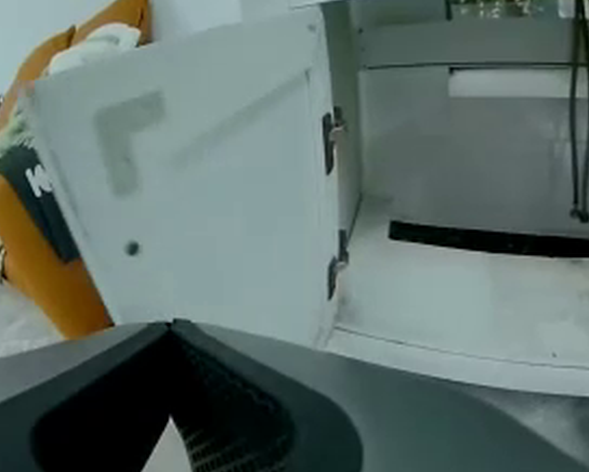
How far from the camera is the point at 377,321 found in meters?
0.543

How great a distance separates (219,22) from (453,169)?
0.693m

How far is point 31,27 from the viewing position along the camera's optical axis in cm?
88.9

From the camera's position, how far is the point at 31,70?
2.465ft

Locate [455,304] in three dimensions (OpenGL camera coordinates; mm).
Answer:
(263, -114, -558)

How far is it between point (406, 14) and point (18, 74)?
1.223 metres

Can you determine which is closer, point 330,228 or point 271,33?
point 271,33

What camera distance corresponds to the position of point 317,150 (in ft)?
0.999

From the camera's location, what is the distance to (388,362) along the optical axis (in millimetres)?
521

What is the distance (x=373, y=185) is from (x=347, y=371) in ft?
2.664

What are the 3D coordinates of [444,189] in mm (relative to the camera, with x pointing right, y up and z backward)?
(376, 102, -835)

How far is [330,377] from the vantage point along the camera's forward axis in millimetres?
88

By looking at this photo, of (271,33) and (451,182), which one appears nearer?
(271,33)

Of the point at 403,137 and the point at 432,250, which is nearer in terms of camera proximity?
the point at 432,250

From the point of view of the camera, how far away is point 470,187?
0.811 m

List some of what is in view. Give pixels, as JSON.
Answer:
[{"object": "bare cabinet floor", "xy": [499, 282]}]

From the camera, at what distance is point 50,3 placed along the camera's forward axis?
796 mm

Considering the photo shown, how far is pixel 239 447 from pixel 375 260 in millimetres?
589
